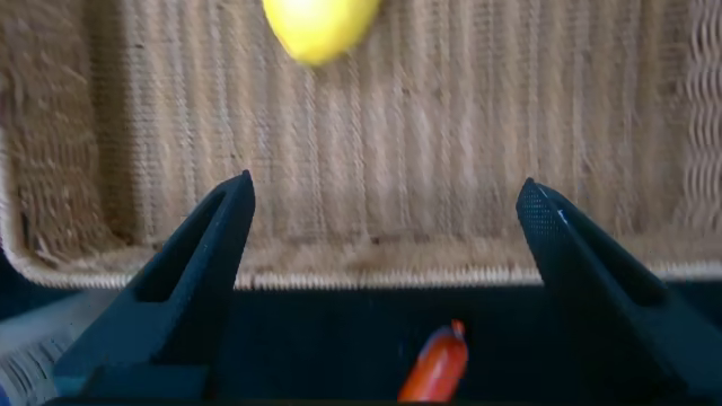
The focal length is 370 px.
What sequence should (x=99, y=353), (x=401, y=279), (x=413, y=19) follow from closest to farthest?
(x=99, y=353)
(x=401, y=279)
(x=413, y=19)

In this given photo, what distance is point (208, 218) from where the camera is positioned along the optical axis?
0.335ft

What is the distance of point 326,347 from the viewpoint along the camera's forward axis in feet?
0.826

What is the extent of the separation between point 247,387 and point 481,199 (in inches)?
8.15

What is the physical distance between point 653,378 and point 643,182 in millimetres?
215

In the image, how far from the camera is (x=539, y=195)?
11.4cm

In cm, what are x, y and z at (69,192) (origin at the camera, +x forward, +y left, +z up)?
(21.7, 17.3, 0.9)

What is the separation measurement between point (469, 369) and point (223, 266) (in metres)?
0.209

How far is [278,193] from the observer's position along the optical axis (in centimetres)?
24.3

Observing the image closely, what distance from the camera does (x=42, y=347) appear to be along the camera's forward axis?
0.583 feet

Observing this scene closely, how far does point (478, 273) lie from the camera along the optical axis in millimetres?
184

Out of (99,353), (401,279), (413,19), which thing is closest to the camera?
(99,353)

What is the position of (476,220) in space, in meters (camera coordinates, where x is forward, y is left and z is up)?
(0.236, -0.076, -0.009)

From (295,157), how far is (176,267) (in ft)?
0.520

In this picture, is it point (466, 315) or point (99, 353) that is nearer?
point (99, 353)

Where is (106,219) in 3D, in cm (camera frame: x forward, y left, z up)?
(24.4, 16.9, -0.8)

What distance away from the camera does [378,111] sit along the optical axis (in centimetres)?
23.5

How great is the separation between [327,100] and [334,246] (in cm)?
9.4

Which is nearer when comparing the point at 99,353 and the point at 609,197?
the point at 99,353

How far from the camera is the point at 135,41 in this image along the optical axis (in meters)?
0.238

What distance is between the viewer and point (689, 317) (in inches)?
2.95

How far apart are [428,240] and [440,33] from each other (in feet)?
0.431

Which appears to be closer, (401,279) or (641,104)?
(401,279)
